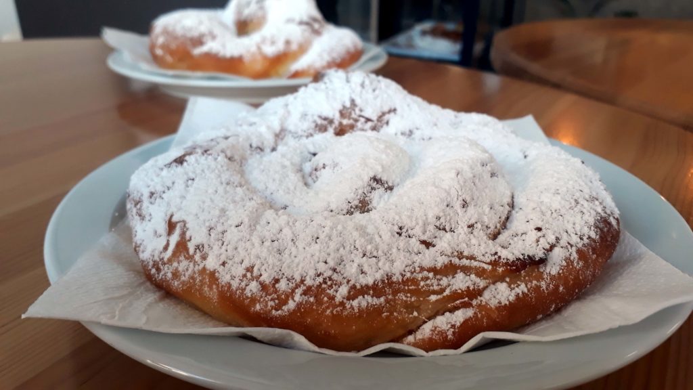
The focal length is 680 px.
Q: Looking at this photo, what's the depth of the white paper liner at [147, 62]? No need to be exact.
A: Its depth is about 19 in.
Q: In this picture, how far from the camera is the white saucer at [225, 82]? No need to be exact.
A: The camera is 16 in from the white saucer at [225, 82].
Q: What's the depth of the spiral pastry swirl at [370, 220] in this frame? No need to be exact.
A: Roughly 9 in from the viewpoint.
Q: Estimate how far from the lens the spot at pixel [352, 321] is. No need to be exact.
A: I'd say 8 in.
Q: is the spot at pixel [537, 231] closer than 21 in to the camera
A: yes
Q: Can you tell if the spot at pixel [211, 213] is more than 20 in away from the camera?
A: no
Q: how far between the spot at pixel [211, 213] and the white paper liner at [147, 62]
No need to be exact.
A: I'd say 12 in.
Q: How far does the camera sit from the spot at pixel [545, 211]? No need to be exact.
A: Around 9 in.
